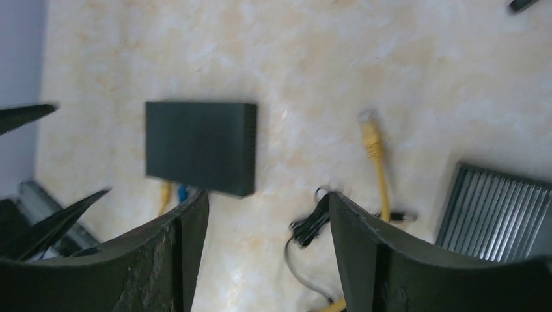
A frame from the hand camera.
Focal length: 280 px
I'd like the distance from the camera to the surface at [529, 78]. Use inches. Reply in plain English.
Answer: 7.5 inches or so.
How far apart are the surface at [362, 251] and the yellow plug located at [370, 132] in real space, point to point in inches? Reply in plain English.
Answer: It's about 6.7 inches.
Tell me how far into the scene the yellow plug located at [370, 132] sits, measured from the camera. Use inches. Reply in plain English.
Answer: That's 9.7 inches.
